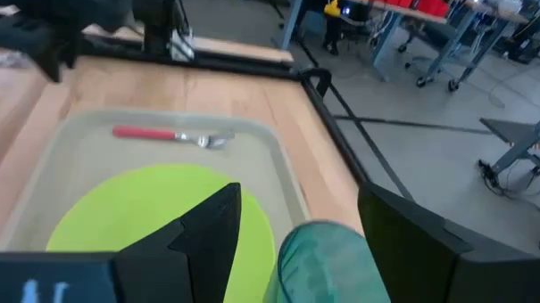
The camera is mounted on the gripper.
Is the red handle at column 125, row 132 to the gripper's left or to its right?

left

How far ahead of your fingertips is the red handle at column 125, row 132, counting only the way the gripper faces? Answer in cm. No need to be exact.

34

